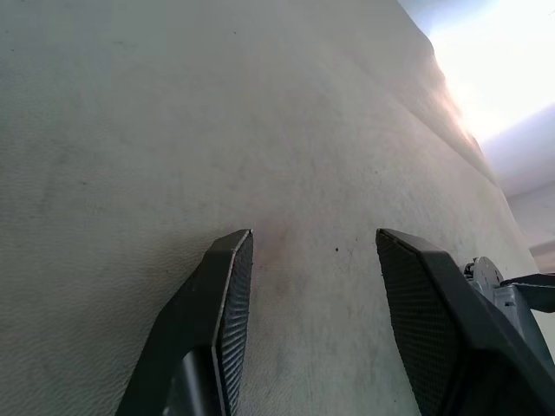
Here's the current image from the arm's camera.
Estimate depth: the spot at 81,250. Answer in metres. 0.081 metres.
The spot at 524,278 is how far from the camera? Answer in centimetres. 20.4 centimetres.
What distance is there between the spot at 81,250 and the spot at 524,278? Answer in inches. 9.2 inches.
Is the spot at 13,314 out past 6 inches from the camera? No.
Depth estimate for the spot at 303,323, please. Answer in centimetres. 11.7 centimetres.
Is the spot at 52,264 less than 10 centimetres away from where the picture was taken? Yes.
